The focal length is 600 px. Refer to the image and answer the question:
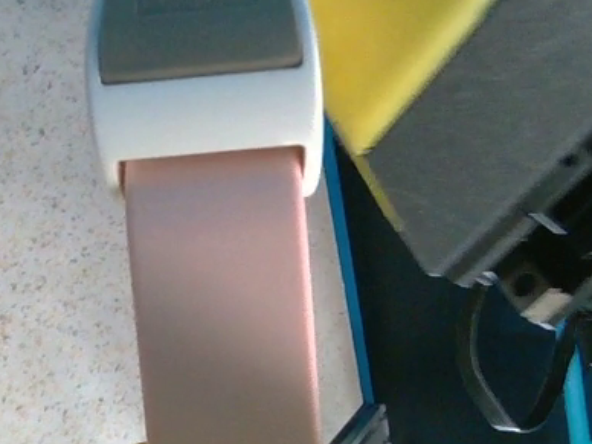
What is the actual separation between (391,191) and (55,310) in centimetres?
23.2

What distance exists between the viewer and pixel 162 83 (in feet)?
0.211

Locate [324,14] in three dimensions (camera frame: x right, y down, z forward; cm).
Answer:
(0.4, -3.4, 10.1)

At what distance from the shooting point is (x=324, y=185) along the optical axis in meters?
0.653

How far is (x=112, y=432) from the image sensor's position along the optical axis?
308 millimetres

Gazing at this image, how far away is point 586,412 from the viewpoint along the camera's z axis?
0.615 meters

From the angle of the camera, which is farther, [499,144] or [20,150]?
[20,150]

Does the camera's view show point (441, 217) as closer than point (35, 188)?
Yes

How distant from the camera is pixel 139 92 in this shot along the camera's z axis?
6.4 cm

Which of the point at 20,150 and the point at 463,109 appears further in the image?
the point at 20,150

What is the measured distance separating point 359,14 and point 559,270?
0.076 meters

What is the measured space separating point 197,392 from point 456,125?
0.063m

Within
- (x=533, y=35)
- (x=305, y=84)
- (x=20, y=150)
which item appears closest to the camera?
(x=305, y=84)

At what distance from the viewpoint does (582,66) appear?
0.101 meters

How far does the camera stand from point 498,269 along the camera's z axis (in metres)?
0.141

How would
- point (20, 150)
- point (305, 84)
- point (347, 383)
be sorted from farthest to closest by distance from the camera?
1. point (347, 383)
2. point (20, 150)
3. point (305, 84)

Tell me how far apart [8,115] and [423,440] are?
0.589m

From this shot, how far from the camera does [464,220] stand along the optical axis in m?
0.113

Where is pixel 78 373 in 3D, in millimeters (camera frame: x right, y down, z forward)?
(-113, 78, 294)

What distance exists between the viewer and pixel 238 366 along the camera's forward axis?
70 mm

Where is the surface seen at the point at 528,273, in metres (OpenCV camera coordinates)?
(0.052, 0.012, 0.139)
